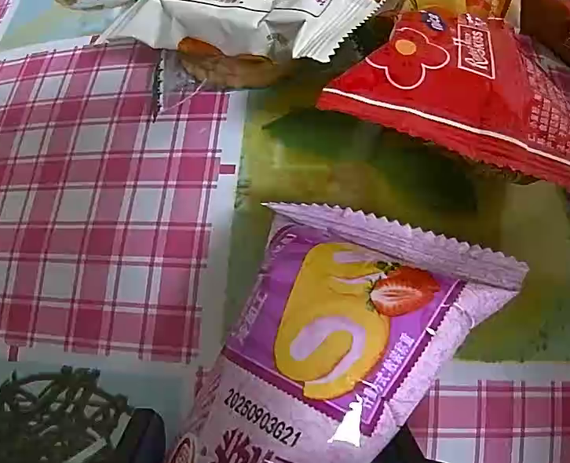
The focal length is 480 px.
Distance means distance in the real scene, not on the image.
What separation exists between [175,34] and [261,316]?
0.094 meters

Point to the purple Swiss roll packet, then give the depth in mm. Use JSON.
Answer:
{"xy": [328, 410], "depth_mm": 84}

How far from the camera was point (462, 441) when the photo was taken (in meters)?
0.118

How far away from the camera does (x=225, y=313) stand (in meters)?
0.135

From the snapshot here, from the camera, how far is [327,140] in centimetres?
15.5

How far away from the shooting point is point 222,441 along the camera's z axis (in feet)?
0.284

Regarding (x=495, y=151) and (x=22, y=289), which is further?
(x=22, y=289)

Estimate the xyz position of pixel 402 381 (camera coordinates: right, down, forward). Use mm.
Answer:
(23, 28, 87)

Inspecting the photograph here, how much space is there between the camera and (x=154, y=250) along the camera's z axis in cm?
14.3

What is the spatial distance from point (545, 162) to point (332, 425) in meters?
0.074

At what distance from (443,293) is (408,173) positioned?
66mm

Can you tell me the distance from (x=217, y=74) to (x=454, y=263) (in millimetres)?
106

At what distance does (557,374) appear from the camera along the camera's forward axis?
124 millimetres

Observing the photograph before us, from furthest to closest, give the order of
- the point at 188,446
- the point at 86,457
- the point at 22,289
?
the point at 22,289
the point at 86,457
the point at 188,446

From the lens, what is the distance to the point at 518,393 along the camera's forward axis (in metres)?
0.122

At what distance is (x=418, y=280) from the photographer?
9.4 centimetres

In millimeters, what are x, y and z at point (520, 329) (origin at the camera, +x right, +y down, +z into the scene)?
(71, 27, 130)

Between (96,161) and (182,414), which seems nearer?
(182,414)
